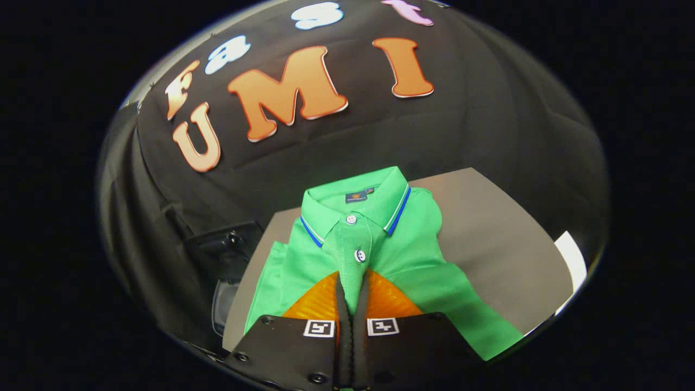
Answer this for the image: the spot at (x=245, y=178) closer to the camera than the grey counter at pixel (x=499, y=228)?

No.

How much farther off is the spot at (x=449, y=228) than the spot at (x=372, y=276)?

The depth of the spot at (x=449, y=228) exceeds that of the spot at (x=372, y=276) by 0.073 m.

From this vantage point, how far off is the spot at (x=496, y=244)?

The camera is separated from the spot at (x=496, y=244) by 0.151 m.

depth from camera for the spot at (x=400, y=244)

The camera is separated from the spot at (x=400, y=244) by 0.166 m.

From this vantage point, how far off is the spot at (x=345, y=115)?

The spot at (x=345, y=115) lies at roughly 0.555 m from the camera.

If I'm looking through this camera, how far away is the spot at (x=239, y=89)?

Seen from the camera, the spot at (x=239, y=89) lies at a depth of 0.436 m.

